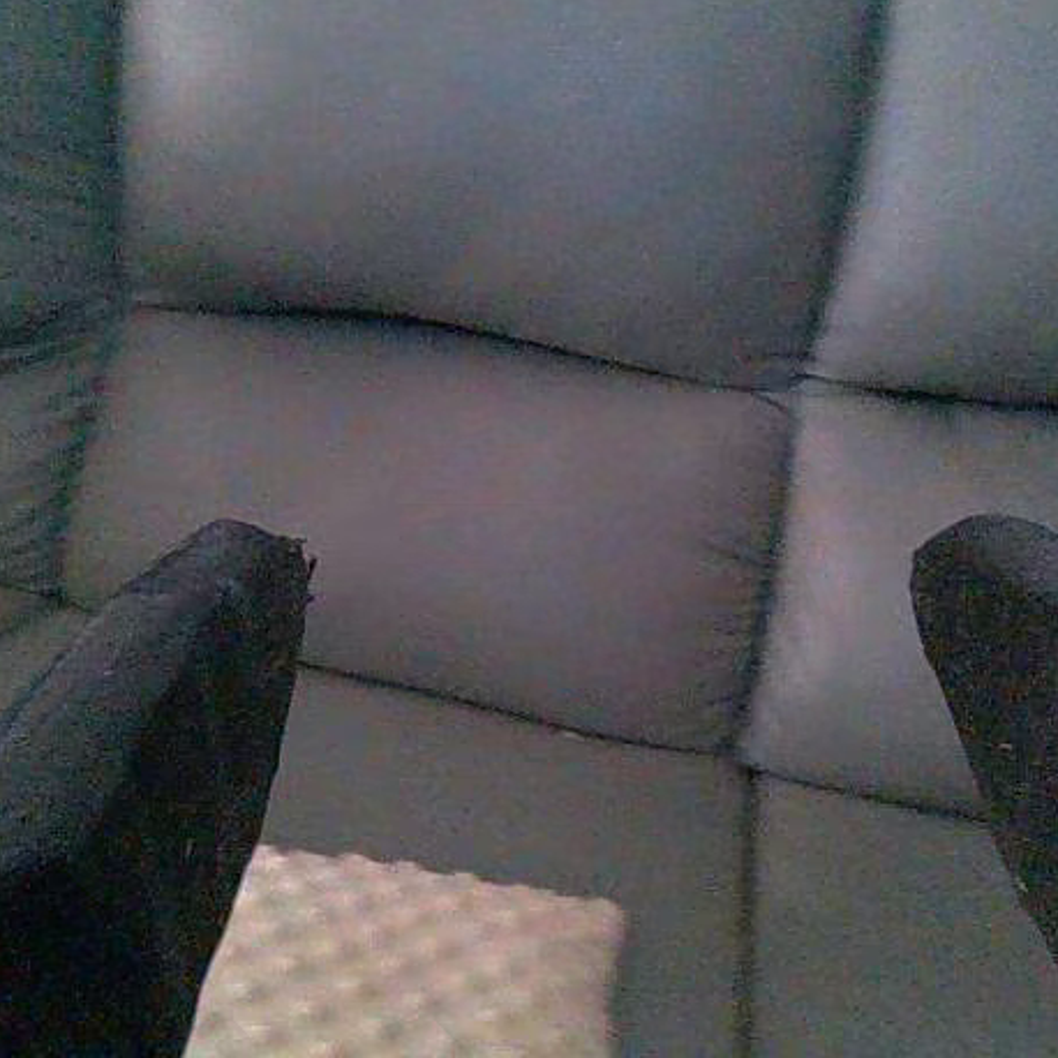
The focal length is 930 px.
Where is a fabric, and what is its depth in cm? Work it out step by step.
Location: (555, 146)
Opposite edges: (128, 166), (846, 166)
Size in the image = 846 - 128 = 718 px
Physical size: about 50.2 cm
Distance = focal length * physical size / size in the image = 930 * 50.2 / 718 = 65.0 cm
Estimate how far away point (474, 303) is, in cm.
65.4
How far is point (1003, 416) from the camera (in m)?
0.62
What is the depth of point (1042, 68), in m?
0.56
